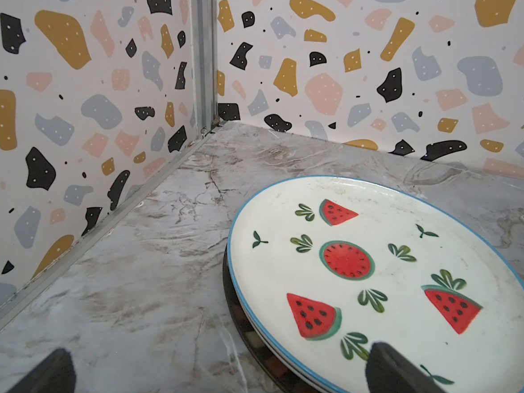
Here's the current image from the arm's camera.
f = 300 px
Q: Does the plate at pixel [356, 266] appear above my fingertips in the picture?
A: yes
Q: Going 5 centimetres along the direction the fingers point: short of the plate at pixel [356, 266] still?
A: yes
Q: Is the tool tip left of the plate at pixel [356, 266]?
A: yes
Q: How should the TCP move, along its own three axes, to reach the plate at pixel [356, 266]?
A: right by 10.9 centimetres; down by 6.3 centimetres; forward by 12.2 centimetres
